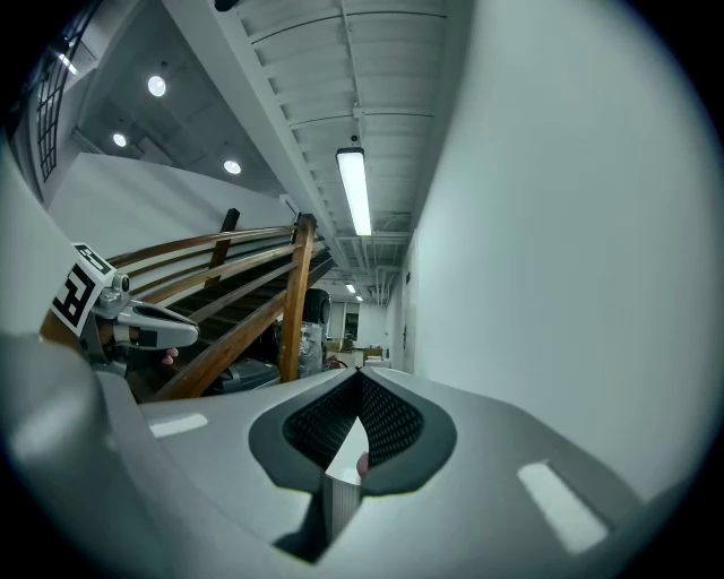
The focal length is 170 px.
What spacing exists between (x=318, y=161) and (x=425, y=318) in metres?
1.632

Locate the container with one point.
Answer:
[362, 465]

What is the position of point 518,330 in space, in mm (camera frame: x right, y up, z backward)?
(387, -107, -335)

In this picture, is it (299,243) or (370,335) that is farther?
(370,335)

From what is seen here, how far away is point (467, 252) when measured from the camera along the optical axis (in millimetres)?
633

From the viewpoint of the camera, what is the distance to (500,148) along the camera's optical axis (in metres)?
0.346

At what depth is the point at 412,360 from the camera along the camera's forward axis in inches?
60.64

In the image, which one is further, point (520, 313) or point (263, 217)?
point (263, 217)

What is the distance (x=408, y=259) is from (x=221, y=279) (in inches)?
99.76

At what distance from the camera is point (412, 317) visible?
1754mm

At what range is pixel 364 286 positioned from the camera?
4068 millimetres

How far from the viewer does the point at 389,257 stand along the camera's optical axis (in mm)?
2965

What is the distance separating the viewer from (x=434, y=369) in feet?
2.984

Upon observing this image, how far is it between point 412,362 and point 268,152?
7.087 feet

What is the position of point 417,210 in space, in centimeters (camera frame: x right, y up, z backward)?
(56.2, 76.4, -160.1)

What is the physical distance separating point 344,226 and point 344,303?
8.399 ft

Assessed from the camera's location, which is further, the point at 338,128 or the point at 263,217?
the point at 263,217

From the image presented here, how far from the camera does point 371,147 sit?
1197 millimetres
